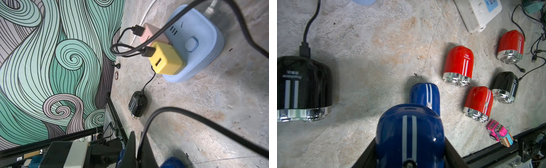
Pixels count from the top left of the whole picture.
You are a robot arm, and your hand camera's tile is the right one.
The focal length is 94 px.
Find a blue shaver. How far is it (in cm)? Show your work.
Pixel: (410, 124)
Edge pixels: (375, 135), (444, 135)
Apparent size = 444 − 375 = 69 px
Actual size ≈ 5.3 cm
Depth = focal length × actual size ÷ apparent size = 94 × 5.3 ÷ 69 = 7.2 cm
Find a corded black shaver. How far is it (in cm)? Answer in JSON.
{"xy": [303, 81], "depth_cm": 10.2}
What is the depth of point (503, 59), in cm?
23.4
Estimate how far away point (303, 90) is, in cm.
10.2
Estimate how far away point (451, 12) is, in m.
0.198
